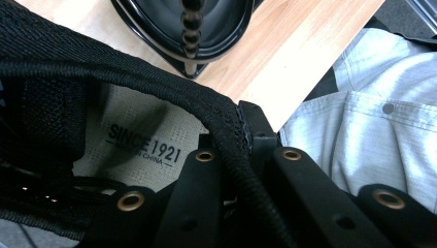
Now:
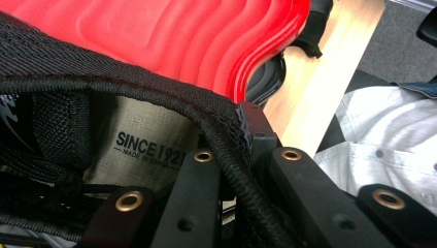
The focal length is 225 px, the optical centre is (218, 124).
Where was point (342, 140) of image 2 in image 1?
[334, 89]
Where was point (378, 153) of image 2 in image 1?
[387, 108]
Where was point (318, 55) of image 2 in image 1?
out of view
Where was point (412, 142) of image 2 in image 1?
out of view
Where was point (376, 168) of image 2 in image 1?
[380, 127]
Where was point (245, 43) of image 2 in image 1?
out of view
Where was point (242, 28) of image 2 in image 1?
out of view
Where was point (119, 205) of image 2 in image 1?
on the gripper
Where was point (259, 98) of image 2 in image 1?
out of view
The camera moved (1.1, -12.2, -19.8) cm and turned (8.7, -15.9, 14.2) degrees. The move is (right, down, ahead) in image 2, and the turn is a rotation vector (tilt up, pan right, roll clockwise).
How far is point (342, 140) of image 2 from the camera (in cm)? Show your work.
In image 1: (334, 89)
Lens distortion: small
With the camera's turn undone = (334, 89) rotated by (-8.7, 15.9, -14.2) degrees = (413, 79)
Parallax in x = 413 − 342 = 71 px
Pixels from centre = 413 − 218 = 195 px
Depth = (focal length × move right − pixels from centre × move ahead) ÷ parallax = (225 × 1.1 − 195 × (-19.8)) ÷ 71 = (247.5 − (-3861)) ÷ 71 = 4108.5 ÷ 71 = 57.9 cm
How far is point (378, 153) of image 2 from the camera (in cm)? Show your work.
In image 1: (387, 108)
Lens distortion: small
With the camera's turn undone = (387, 108) rotated by (-8.7, 15.9, -14.2) degrees = (501, 80)
Parallax in x = 501 − 378 = 123 px
Pixels from centre = 501 − 218 = 283 px
Depth = (focal length × move right − pixels from centre × move ahead) ÷ parallax = (225 × 1.1 − 283 × (-19.8)) ÷ 123 = (247.5 − (-5603.4)) ÷ 123 = 5850.9 ÷ 123 = 47.6 cm
